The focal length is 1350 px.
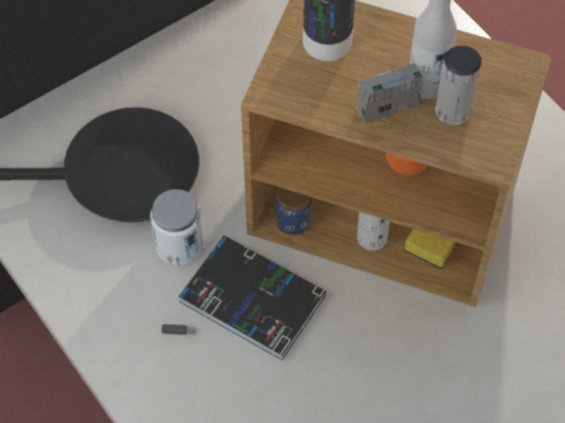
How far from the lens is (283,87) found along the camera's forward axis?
2.042 meters

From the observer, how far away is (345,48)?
6.757 ft

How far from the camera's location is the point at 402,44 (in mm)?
2083

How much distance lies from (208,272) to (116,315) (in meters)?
0.171

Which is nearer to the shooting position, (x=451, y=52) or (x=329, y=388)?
(x=451, y=52)

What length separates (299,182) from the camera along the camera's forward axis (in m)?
2.182

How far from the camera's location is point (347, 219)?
2.370 m

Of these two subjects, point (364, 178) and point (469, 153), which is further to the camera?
point (364, 178)

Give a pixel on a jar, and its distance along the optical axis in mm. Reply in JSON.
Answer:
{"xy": [177, 227], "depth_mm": 2227}

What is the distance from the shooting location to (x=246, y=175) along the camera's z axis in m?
2.198

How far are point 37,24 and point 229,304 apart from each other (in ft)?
1.954

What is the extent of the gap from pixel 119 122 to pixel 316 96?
549 mm

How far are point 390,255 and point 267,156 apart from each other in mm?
296

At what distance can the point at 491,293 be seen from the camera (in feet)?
7.577

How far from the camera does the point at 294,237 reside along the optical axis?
235.2cm

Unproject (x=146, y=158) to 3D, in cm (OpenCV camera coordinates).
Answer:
(-24.6, -9.7, 244.4)

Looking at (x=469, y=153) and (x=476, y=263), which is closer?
(x=469, y=153)

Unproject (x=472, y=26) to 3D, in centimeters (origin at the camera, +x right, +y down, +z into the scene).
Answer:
(36.6, -35.6, 260.0)
